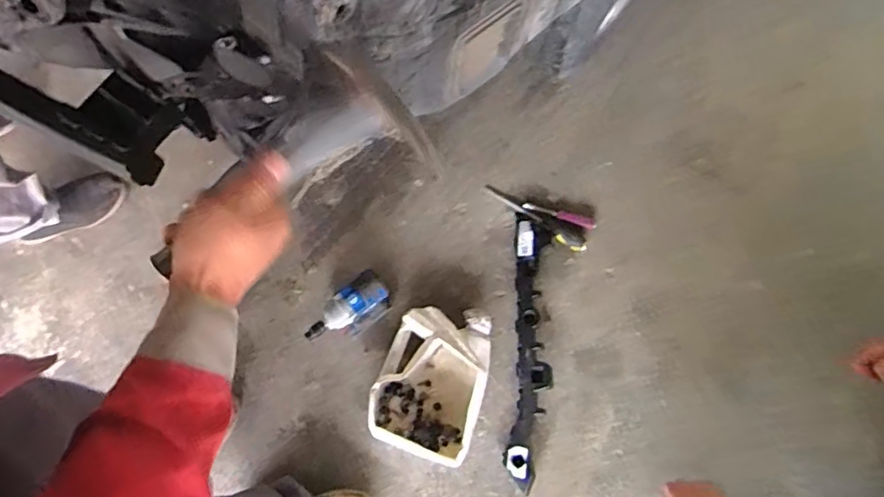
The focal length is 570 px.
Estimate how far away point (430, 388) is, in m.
1.15
